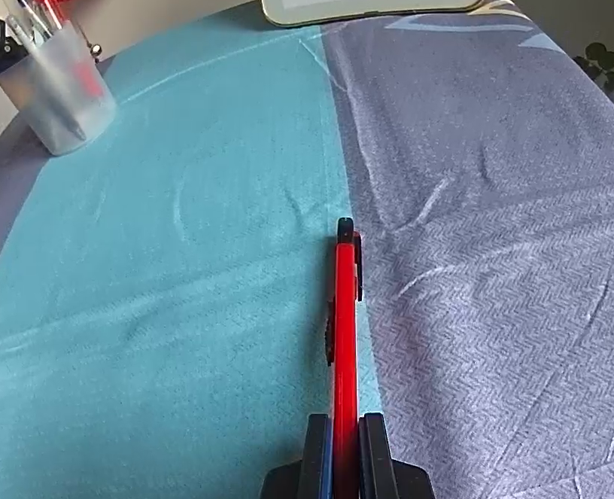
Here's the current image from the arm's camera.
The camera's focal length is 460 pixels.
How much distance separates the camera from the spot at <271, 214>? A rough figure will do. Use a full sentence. The distance between the lens and the spot at <271, 214> is 8 inches.
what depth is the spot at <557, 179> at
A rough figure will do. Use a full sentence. The distance from the camera to the spot at <557, 179> is 7 inches.
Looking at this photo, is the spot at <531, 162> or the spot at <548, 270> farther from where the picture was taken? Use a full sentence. For the spot at <531, 162> versus the spot at <548, 270>, the deeper object is the spot at <531, 162>.
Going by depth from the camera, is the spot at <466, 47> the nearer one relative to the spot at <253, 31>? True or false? True.
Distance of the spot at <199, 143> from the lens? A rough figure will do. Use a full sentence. The z-distance from the camera to the spot at <199, 143> is 11 inches.
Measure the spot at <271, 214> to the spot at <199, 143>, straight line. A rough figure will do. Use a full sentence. The actual distance between the spot at <271, 214> and the spot at <199, 143> is close to 4 inches.
